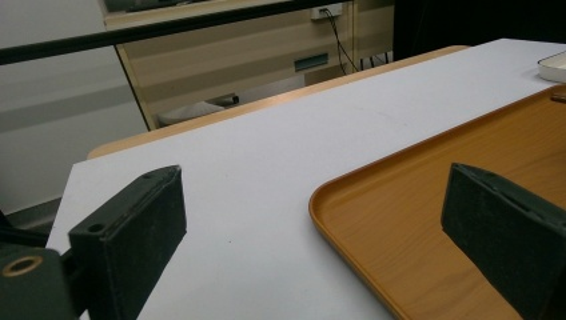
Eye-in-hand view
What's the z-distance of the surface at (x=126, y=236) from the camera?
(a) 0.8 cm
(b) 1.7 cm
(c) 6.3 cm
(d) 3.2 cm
c
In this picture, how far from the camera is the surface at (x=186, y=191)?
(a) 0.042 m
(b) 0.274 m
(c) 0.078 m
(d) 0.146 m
b
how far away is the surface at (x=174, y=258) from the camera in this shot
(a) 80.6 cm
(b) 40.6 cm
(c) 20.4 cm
c
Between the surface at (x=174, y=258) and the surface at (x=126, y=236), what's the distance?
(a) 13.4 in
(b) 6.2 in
b
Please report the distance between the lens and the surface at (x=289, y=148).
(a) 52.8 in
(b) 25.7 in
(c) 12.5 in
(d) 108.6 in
c
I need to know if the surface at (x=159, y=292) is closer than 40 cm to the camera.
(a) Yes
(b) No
a
